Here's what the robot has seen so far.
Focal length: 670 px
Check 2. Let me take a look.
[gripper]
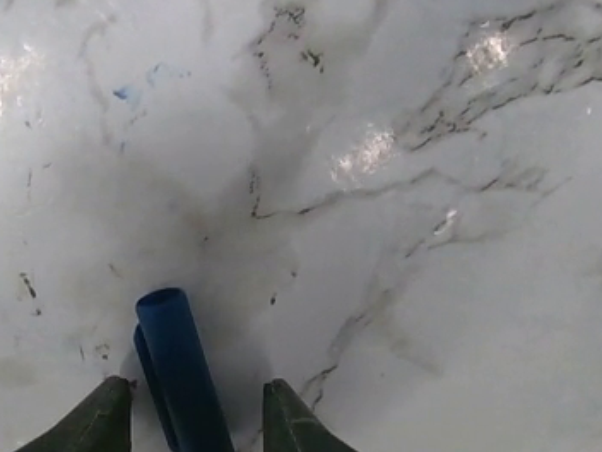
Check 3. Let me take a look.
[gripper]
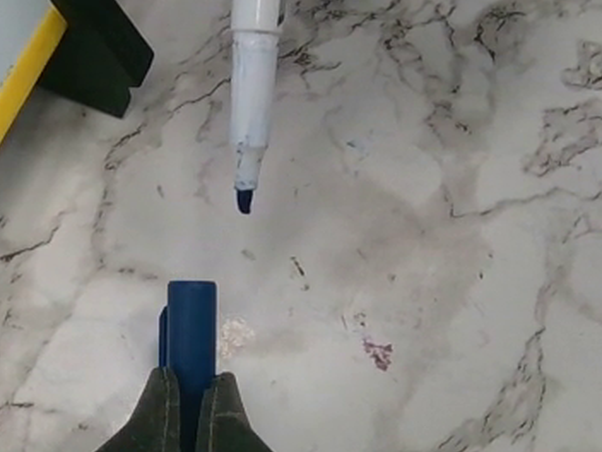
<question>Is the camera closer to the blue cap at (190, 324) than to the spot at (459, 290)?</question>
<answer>Yes.</answer>
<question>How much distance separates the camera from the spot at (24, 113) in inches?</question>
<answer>7.2 in.</answer>
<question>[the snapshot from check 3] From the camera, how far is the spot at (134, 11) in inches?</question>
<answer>8.3 in.</answer>
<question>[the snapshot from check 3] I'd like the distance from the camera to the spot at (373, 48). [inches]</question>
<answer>8.8 in.</answer>
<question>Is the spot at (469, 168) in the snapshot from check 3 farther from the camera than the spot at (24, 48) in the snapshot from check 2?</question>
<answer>Yes.</answer>
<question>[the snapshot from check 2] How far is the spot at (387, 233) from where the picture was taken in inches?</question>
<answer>5.8 in.</answer>
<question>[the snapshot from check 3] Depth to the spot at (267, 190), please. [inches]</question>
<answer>7.5 in.</answer>
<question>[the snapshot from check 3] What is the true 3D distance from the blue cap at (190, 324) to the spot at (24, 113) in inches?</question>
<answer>3.4 in.</answer>
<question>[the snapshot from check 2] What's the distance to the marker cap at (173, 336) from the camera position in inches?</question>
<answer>5.4 in.</answer>
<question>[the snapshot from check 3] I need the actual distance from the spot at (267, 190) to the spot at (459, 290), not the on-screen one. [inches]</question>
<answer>2.3 in.</answer>
